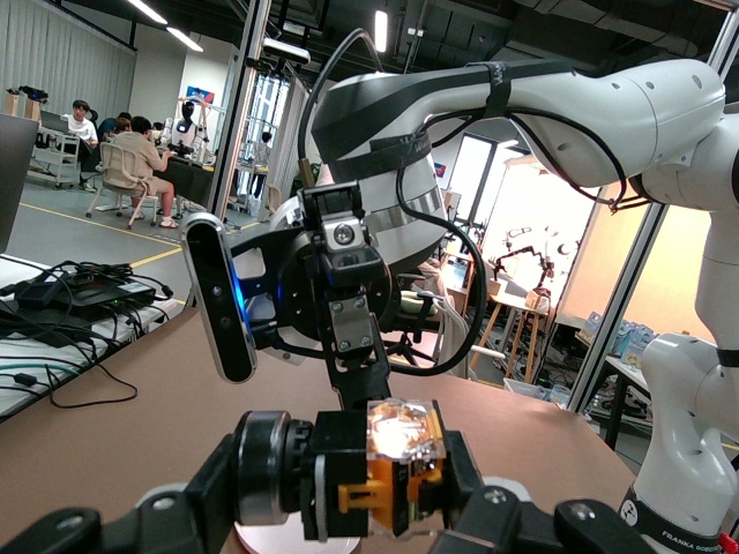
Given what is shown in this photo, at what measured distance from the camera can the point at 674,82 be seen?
40.9 cm

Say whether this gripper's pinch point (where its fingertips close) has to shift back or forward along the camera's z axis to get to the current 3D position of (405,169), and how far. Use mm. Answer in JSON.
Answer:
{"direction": "forward", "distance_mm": 231}

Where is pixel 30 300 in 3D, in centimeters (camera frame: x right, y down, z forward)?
(-79.0, 4.3, 102.1)

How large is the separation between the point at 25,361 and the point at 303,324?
2.726ft

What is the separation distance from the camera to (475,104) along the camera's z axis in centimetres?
40.0

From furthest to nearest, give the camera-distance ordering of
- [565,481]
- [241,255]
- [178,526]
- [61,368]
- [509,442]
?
[509,442]
[565,481]
[61,368]
[241,255]
[178,526]

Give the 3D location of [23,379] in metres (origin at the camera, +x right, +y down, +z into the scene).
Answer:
(-0.625, 0.174, 0.793)

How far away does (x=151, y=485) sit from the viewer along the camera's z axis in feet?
2.14

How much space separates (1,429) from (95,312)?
475 mm

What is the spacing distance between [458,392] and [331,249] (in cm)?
118.3

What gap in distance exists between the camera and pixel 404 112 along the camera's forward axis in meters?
0.39

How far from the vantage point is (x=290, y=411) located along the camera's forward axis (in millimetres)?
963

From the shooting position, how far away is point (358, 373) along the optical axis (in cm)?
29.7

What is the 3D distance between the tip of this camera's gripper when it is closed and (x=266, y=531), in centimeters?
54.4

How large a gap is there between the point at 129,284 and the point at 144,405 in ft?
1.93

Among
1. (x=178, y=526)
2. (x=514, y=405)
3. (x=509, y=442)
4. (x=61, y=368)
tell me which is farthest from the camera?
(x=514, y=405)

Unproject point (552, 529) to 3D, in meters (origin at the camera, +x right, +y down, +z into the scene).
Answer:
(0.042, 0.058, 0.105)

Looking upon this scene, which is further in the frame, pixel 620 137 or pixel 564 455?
pixel 564 455

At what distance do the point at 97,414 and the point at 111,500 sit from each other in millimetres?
217

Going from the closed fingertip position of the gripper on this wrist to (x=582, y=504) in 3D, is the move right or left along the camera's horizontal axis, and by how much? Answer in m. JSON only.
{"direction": "right", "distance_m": 0.059}

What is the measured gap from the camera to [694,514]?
25.82 inches

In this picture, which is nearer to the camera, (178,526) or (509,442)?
(178,526)

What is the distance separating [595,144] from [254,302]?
0.33m

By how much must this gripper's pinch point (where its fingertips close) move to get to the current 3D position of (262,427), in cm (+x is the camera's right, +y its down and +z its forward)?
(-2.4, -1.7, -2.6)

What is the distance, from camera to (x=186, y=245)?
23.2cm

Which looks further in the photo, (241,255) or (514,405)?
(514,405)

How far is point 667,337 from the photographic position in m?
0.78
